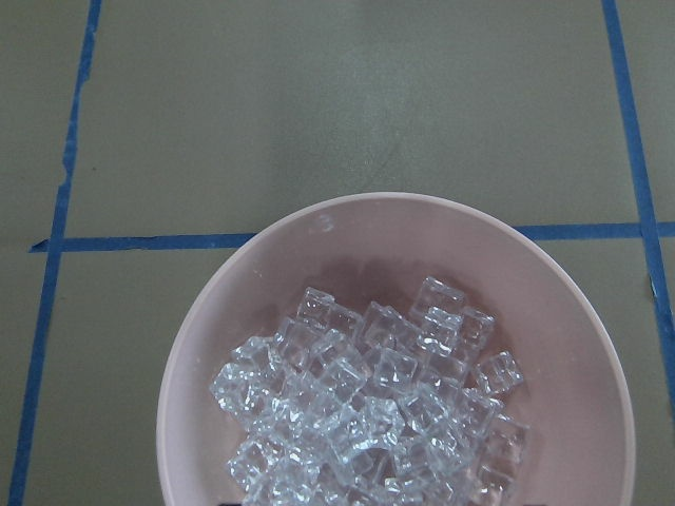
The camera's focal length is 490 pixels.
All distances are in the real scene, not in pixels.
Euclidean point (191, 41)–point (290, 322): 0.244 m
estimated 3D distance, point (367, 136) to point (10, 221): 0.266 m
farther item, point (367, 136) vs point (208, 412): Point (367, 136)
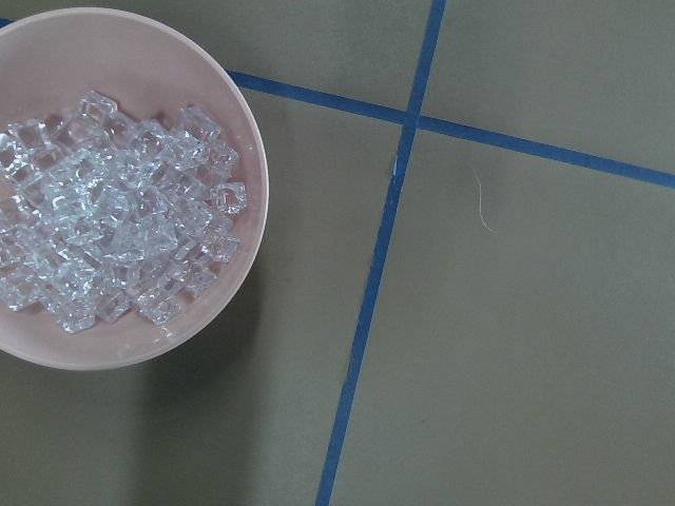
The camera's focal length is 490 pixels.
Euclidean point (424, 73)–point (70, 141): 0.256 m
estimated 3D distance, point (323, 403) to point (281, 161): 0.185 m
